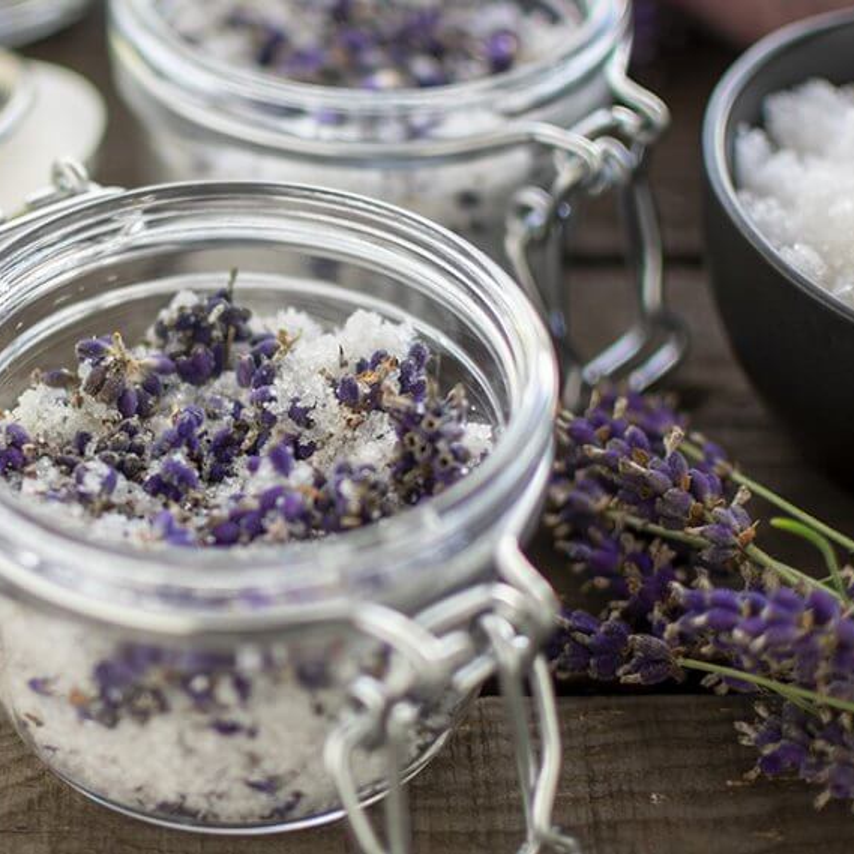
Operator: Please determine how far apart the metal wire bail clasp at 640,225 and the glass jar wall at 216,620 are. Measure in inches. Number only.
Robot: 5.2
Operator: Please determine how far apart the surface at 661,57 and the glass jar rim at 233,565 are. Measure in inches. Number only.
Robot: 8.5
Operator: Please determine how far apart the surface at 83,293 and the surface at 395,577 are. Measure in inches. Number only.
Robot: 3.3
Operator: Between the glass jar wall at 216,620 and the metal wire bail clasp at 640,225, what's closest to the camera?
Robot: glass jar wall
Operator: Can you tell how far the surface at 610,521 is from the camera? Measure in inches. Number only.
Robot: 12.9
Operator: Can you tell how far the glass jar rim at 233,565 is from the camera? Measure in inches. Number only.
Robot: 10.4
